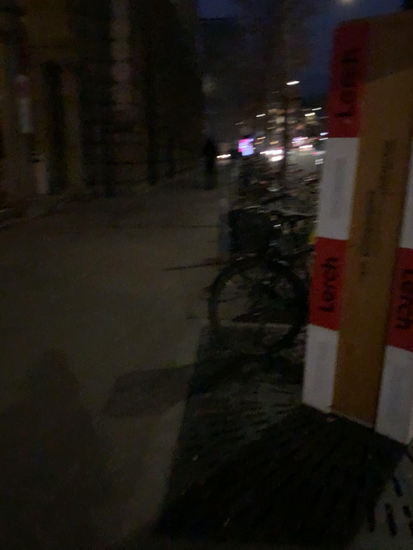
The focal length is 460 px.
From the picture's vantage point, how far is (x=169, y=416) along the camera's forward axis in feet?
8.18

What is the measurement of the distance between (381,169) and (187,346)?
183cm

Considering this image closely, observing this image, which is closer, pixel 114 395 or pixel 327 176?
pixel 327 176

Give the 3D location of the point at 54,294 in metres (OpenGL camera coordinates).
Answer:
(-1.42, -0.24, -4.27)

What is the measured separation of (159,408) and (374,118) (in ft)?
6.14

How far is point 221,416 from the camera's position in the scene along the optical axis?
2.52m

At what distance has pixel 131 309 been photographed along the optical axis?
3.97 metres

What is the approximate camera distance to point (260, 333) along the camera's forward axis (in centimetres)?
342

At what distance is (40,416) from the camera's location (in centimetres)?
242

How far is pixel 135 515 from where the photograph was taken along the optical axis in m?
1.82

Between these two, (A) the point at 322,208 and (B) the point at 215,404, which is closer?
(A) the point at 322,208

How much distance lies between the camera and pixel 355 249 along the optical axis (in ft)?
7.65

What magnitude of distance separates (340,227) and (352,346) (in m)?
0.63

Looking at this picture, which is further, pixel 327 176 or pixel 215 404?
pixel 215 404

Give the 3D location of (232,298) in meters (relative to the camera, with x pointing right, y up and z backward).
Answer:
(0.25, -0.28, -4.25)

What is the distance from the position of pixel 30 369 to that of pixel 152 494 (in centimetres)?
135

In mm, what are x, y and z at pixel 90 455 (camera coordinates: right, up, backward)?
(-541, -877, -2139)

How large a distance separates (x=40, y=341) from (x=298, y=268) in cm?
193

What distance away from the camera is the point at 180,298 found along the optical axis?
4262 millimetres

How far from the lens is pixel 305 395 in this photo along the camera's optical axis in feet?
8.93

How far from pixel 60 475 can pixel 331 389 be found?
4.82ft
